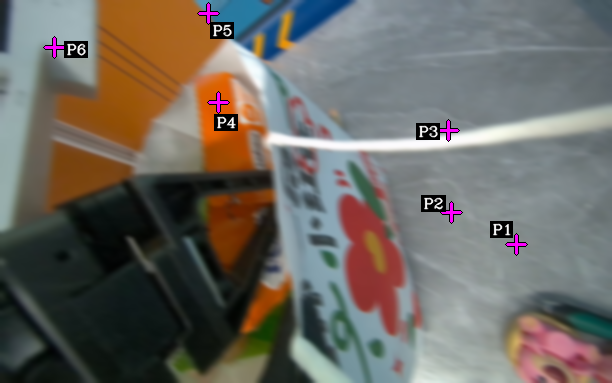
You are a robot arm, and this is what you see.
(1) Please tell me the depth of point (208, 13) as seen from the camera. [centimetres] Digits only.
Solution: 47.0
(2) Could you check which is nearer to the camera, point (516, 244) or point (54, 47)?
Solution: point (54, 47)
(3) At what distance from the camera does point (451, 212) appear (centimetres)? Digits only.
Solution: 27.8
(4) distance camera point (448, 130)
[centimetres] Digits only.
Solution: 30.6
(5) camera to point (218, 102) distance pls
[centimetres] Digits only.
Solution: 11.7
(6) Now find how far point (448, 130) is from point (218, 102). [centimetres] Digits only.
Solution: 32.1
